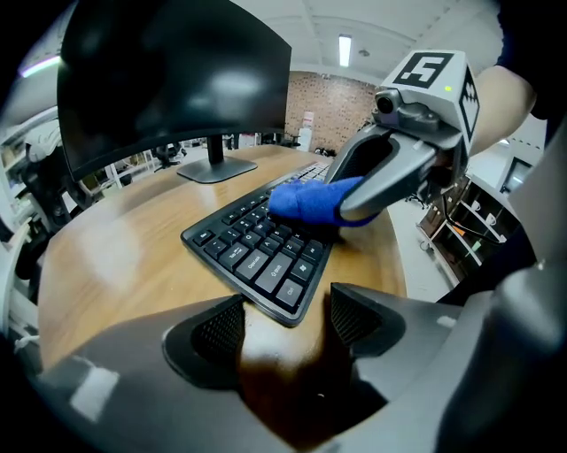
the cloth depth estimate = 5 inches
distance from camera to the spot at [193, 166] = 12 inches
